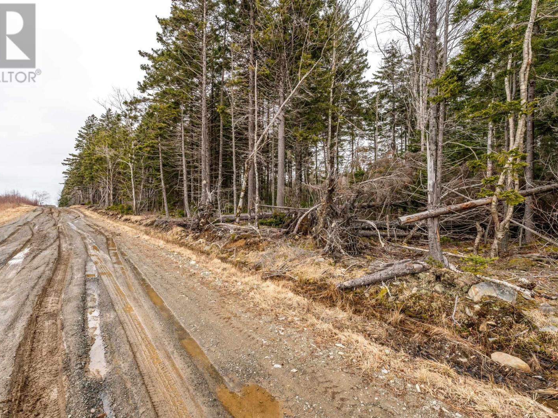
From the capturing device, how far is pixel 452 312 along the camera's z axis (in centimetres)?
381

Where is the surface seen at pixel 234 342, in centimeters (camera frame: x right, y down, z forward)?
(-63, 192, 323)

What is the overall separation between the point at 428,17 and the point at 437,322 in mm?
7820

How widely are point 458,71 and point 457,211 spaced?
3.53 metres

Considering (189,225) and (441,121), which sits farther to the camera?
(189,225)

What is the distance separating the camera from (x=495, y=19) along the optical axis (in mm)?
5111

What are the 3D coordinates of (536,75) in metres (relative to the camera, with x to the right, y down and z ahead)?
(7.92, -4.09, 6.73)

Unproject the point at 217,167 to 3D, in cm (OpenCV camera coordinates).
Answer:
(-565, -385, 2097)

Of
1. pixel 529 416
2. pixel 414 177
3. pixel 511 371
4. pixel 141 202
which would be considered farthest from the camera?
pixel 141 202

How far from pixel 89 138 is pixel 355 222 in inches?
1782

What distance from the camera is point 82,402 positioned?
219 cm

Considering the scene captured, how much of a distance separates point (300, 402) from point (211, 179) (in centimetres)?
2388

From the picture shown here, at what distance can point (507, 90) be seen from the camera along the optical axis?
758 centimetres

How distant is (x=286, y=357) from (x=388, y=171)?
7.89m

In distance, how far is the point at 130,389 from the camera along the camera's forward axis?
7.78ft

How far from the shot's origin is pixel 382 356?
2904 mm

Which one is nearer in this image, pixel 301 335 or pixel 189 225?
pixel 301 335

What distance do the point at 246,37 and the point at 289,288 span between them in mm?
13618

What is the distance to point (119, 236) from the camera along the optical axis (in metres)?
11.4

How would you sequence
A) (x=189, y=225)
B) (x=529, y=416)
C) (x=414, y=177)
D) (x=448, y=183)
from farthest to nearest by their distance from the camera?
(x=189, y=225) > (x=414, y=177) > (x=448, y=183) > (x=529, y=416)

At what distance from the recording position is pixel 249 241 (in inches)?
333

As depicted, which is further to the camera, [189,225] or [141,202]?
[141,202]

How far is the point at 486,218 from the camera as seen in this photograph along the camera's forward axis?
7303 mm
